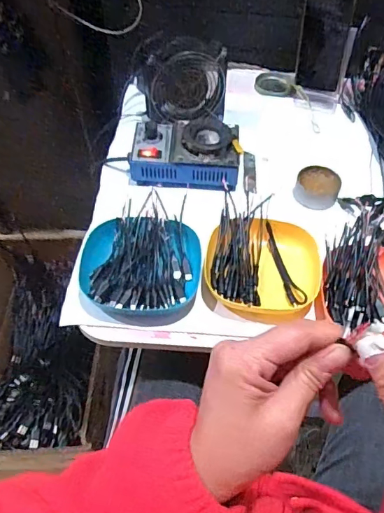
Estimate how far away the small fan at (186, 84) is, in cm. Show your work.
Edges: (134, 77), (226, 77)
True span ≈ 13.8 cm
Span in the image = 226 - 134 = 92 px
Focal length ≈ 450 px
Depth = focal length * true span / span in the image = 450 * 13.8 / 92 = 67.5 cm
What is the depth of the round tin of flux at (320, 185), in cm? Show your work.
Edges: (294, 188), (340, 188)
True span ≈ 6.8 cm
Span in the image = 340 - 294 = 46 px
Depth = focal length * true span / span in the image = 450 * 6.8 / 46 = 66.5 cm
